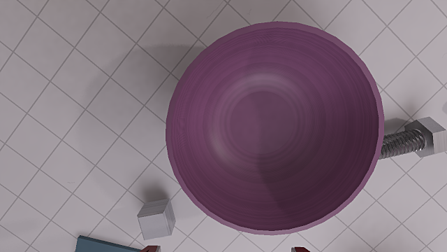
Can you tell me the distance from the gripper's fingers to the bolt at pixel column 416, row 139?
About 147 millimetres.
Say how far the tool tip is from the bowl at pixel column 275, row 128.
About 90 millimetres.
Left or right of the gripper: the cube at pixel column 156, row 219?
Left.
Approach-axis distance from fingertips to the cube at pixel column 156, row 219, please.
About 47 millimetres.
